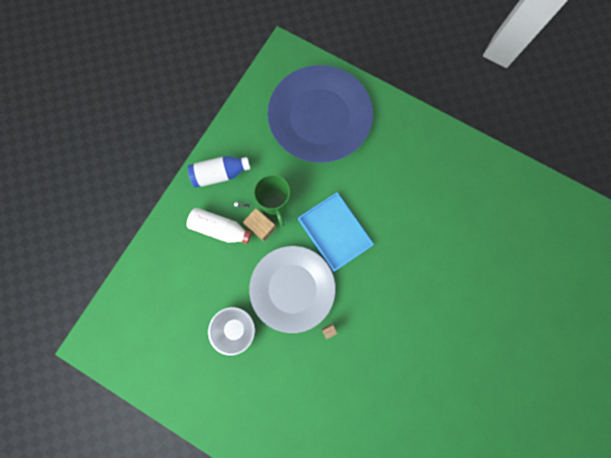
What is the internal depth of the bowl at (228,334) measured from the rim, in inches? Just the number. 1.2
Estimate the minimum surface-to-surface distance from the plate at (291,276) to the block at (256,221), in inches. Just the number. 1.3
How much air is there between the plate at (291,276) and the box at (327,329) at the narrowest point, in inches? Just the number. 0.6
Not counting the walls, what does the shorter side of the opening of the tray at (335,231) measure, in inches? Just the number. 4.3
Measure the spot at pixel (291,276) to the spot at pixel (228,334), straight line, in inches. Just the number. 7.8
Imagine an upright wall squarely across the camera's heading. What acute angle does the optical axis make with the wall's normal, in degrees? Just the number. 80
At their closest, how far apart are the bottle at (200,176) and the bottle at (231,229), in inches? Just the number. 2.0
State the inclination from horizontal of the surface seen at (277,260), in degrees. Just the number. 22
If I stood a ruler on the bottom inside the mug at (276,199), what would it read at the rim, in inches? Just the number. 3.2
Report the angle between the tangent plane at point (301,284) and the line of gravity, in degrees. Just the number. 90
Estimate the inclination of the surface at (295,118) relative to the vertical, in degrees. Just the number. 90
